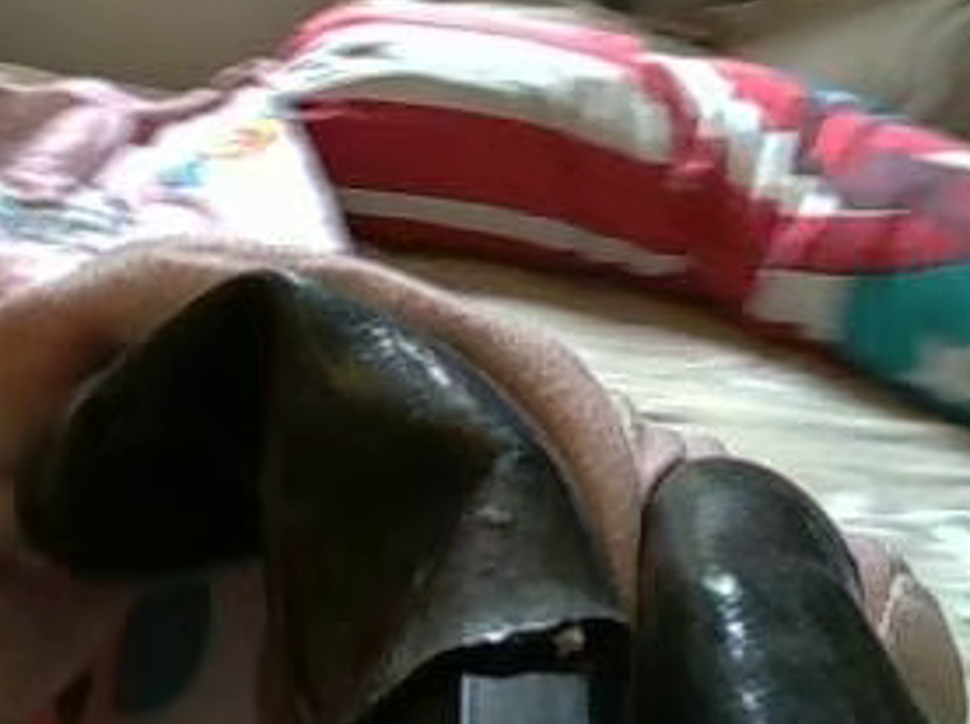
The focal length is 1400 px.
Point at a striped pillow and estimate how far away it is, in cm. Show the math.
Pixel: (803, 208)
Edge pixels: (763, 329), (838, 92)
Span in pixels = √((838 − 763)² + (329 − 92)²) = 249 px
Actual span ≈ 21.2 cm
Depth = focal length × actual span ÷ span in pixels = 1400 × 21.2 ÷ 249 = 119.2 cm
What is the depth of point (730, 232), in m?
1.145
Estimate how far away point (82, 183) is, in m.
1.111
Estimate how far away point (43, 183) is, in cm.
109.6
